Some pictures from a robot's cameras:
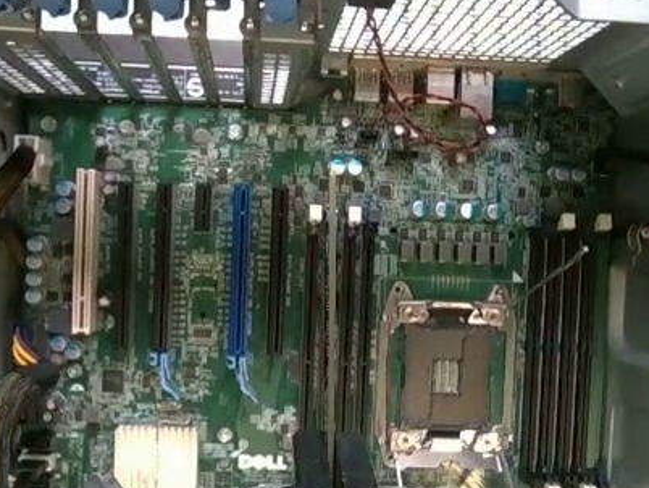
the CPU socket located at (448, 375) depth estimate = 35.7 centimetres
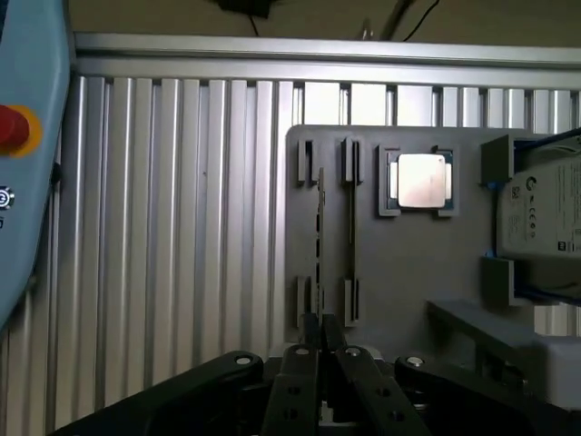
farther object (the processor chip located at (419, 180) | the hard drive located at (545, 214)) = The processor chip
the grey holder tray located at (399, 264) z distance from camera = 29.0 centimetres
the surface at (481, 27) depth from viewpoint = 119.1 centimetres
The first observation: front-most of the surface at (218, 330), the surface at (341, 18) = The surface at (341, 18)
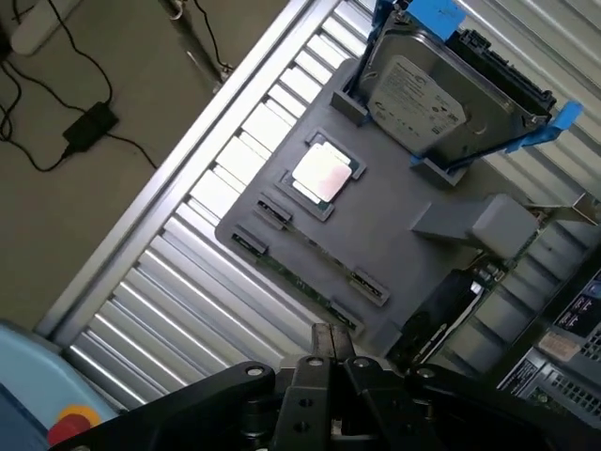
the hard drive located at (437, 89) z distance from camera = 21.8 centimetres
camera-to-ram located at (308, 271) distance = 34.1 centimetres
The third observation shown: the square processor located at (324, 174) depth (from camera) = 32.4 centimetres
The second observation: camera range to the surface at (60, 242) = 29.6 centimetres
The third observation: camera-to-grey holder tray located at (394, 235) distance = 33.8 centimetres
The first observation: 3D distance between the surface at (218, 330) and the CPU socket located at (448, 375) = 12.9 centimetres
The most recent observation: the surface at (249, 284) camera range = 35.1 centimetres
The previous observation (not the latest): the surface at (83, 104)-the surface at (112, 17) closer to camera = The surface at (83, 104)
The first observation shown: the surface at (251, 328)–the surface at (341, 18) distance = 17.2 centimetres
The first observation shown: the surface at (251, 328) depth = 34.4 centimetres
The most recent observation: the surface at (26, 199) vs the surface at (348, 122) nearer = The surface at (348, 122)
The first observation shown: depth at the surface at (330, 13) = 23.8 centimetres
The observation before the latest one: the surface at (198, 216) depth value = 30.0 centimetres
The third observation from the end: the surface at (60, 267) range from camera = 33.3 centimetres
